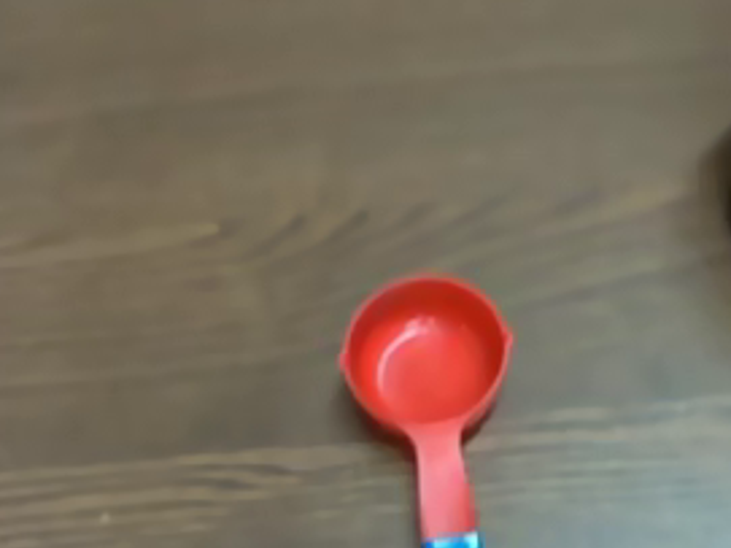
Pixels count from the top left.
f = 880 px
How far is the scoop from me, looking through this camera? Write "missing" for anything that's not in the picture. About 14.3 inches.
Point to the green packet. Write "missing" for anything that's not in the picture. missing
